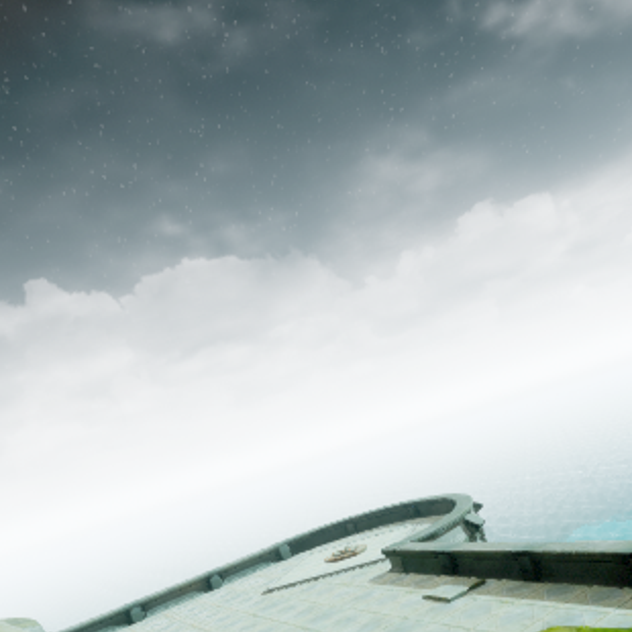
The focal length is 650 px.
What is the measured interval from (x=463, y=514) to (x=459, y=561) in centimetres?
598

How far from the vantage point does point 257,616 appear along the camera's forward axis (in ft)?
72.8

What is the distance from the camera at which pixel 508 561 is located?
16.5 m

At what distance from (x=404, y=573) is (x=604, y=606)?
963cm

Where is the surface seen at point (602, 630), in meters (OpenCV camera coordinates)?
(4.79, 5.29, 9.66)

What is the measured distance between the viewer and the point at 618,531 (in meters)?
56.8

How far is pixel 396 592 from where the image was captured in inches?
755

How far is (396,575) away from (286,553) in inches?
486

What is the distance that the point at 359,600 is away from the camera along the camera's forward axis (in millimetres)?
19698

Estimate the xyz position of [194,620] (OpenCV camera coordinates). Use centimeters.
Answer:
(-472, 1217, 2510)

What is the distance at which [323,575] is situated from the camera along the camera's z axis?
2500cm

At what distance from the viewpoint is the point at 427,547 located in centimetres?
2009

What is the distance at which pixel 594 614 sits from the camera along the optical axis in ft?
40.0

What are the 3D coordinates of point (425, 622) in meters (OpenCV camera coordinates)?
(2.77, 7.88, 15.41)

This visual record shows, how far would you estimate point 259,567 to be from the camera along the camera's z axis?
3176 cm
